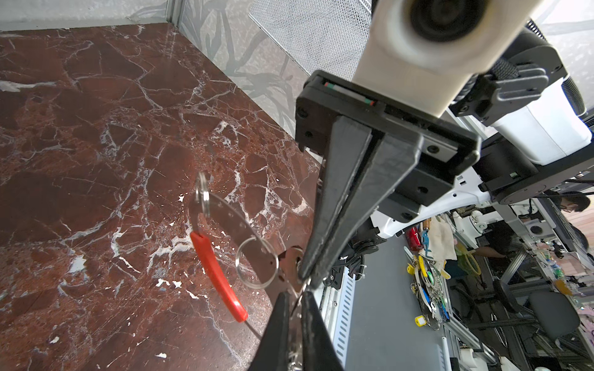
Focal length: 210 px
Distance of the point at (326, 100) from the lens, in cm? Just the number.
11
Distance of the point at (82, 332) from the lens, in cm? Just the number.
25
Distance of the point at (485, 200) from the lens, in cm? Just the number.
34
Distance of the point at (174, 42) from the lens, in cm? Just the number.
60
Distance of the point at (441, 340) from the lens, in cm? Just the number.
63
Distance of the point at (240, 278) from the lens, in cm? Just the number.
37
